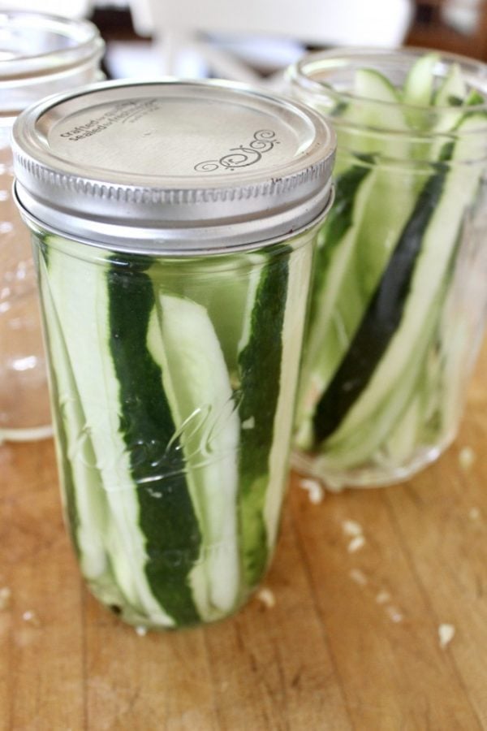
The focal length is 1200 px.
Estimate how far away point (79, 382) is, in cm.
37.4
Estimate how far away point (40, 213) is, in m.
0.34
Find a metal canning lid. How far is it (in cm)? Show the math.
Position in the image: (171, 165)
Edges: (15, 162), (329, 167)
Span in pixels = √((329 − 15)² + (167 − 162)²) = 314 px
Physical span ≈ 9.1 cm
Depth = focal length × physical span / span in pixels = 1200 × 9.1 / 314 = 34.8 cm
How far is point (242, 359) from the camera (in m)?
0.37
